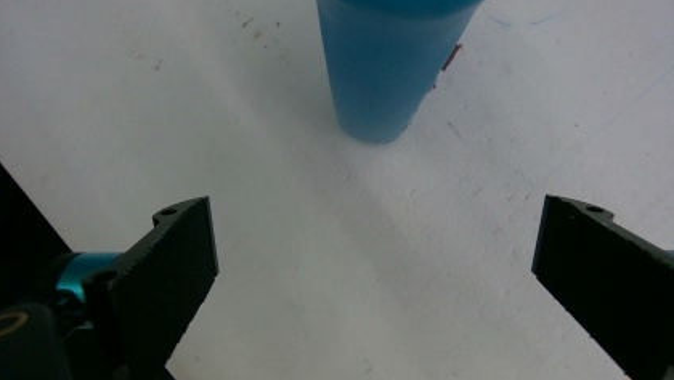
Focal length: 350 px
Input: Depth estimate for the spot at pixel (255,135), please. Give it in m.
Output: 0.222 m.
Input: Depth estimate for the bottle near (390,69), please. Give it in m.
Output: 0.094 m.
Input: Depth estimate for the spot at pixel (265,252), please. Give it in m.
Output: 0.221 m.
Input: Depth estimate for the spot at pixel (280,207), please. Give it in m.
Output: 0.221 m.
Input: Depth estimate for the spot at pixel (142,358), please. Give it in m.
Output: 0.066 m.
